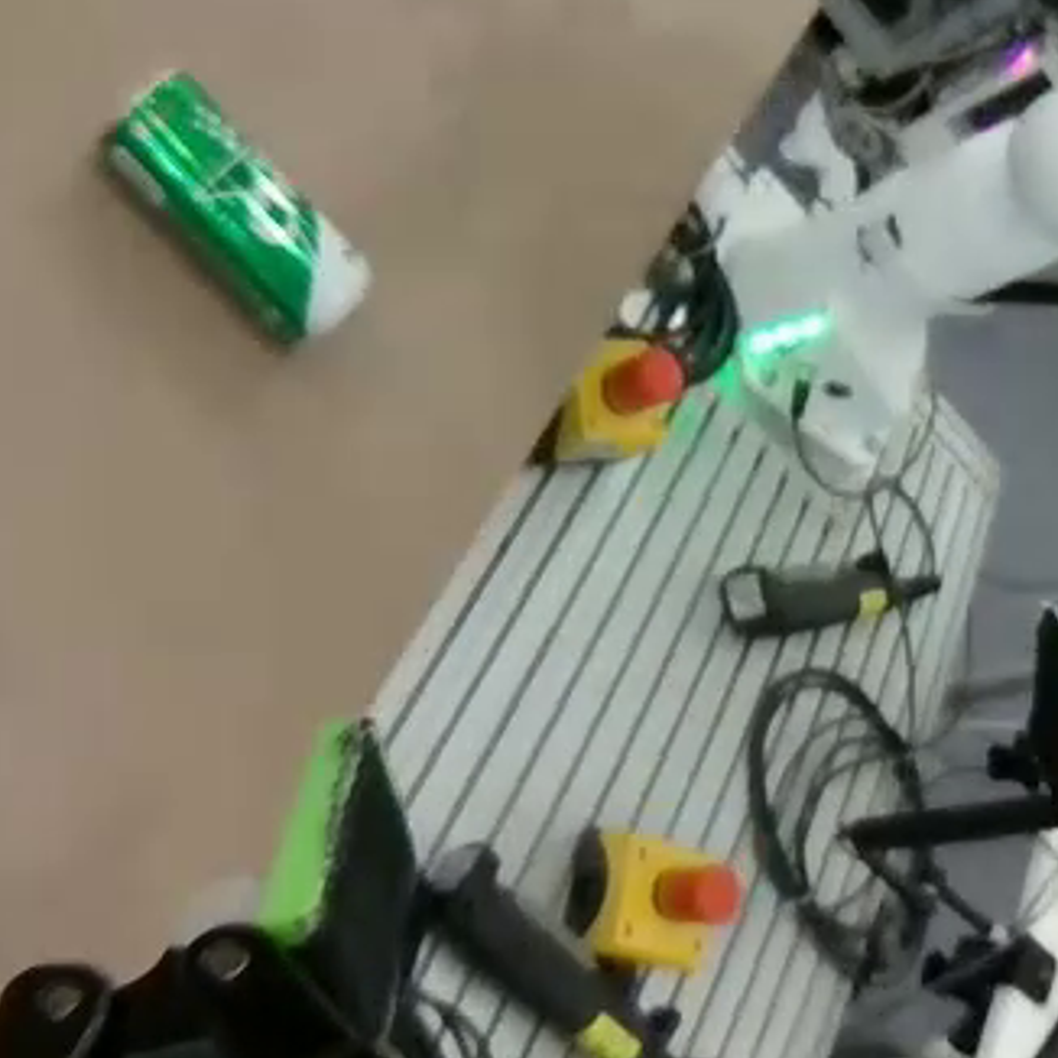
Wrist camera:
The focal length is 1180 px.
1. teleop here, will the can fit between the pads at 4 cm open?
No
